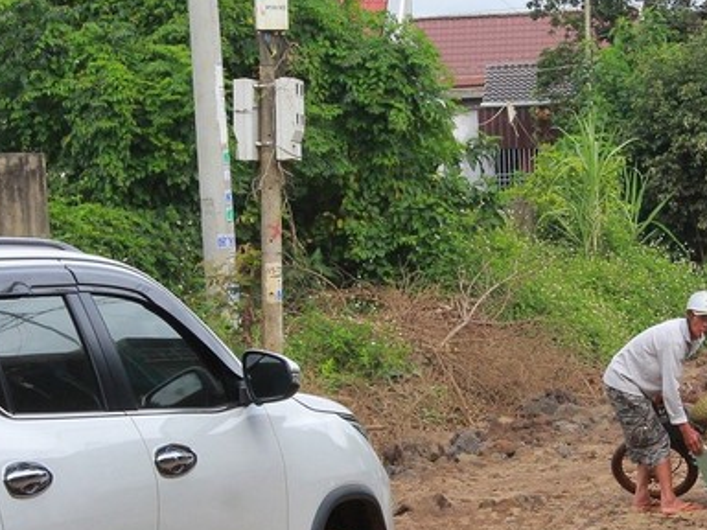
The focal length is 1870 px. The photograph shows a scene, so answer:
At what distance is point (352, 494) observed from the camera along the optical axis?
765 cm

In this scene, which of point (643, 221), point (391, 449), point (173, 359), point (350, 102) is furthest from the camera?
point (643, 221)

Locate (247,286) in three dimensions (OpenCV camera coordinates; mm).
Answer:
(-1082, 220, 19323)

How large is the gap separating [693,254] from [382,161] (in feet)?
34.7

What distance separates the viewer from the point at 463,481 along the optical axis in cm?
1659

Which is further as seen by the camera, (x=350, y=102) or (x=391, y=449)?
(x=350, y=102)

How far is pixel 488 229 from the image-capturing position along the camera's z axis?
77.6 ft

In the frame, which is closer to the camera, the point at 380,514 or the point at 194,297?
the point at 380,514

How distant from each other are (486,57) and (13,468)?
5757 cm

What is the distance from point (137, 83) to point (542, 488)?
6635 mm

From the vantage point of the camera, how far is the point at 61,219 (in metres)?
18.7

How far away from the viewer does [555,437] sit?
19.1 meters

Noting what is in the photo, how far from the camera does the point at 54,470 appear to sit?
575 cm

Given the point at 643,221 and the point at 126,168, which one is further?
the point at 643,221

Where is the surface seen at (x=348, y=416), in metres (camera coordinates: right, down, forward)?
(-0.02, 0.64, 7.90)

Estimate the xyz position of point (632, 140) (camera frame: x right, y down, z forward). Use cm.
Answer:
(439, -196, 2936)

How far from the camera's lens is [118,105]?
1946cm

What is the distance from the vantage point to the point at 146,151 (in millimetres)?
19803

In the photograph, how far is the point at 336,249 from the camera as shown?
70.6 ft

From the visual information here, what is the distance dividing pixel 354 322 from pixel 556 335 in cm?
396

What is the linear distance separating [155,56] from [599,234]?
9187mm

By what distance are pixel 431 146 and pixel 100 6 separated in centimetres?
402

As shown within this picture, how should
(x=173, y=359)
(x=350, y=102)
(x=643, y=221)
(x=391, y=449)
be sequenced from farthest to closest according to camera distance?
1. (x=643, y=221)
2. (x=350, y=102)
3. (x=391, y=449)
4. (x=173, y=359)
